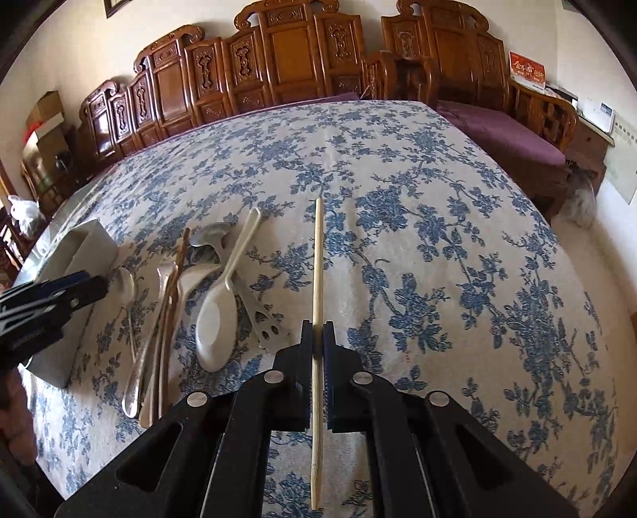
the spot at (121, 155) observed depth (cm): 115
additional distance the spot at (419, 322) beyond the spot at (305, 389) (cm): 7
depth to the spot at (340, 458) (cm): 10
